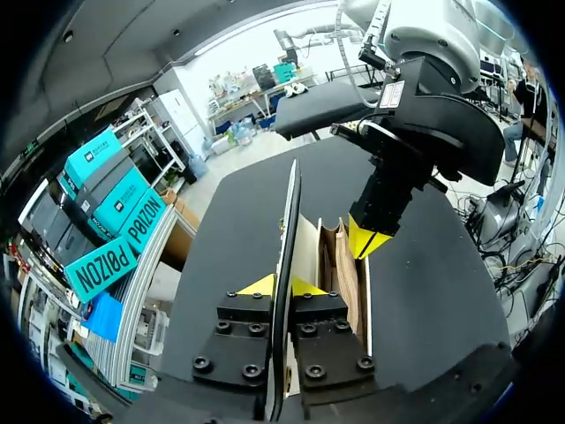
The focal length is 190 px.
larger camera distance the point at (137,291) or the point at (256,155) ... The point at (256,155)
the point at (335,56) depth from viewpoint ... 3.14 meters
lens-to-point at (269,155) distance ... 2.80 meters
